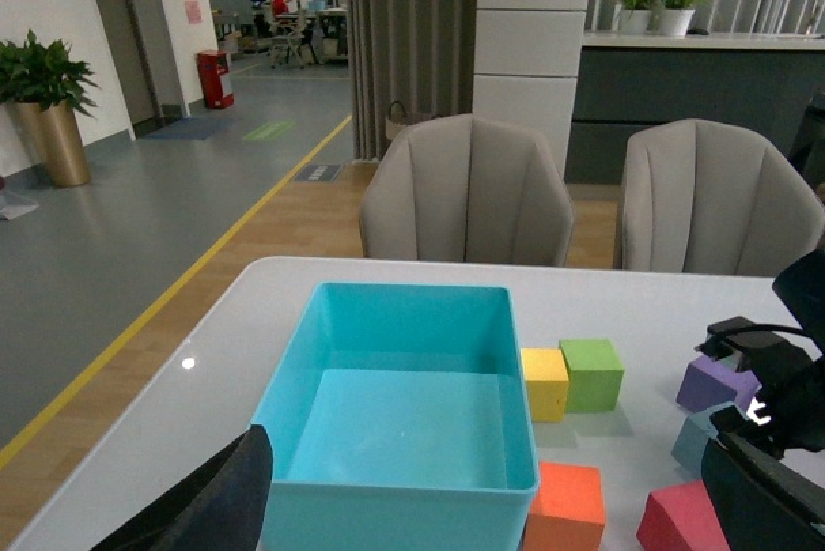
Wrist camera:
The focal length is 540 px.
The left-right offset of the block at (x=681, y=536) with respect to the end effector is 180 mm right.
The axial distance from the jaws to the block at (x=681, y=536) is 200 mm.
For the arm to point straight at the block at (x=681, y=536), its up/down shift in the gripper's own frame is 269 mm down.
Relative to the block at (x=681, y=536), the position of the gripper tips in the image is higher.
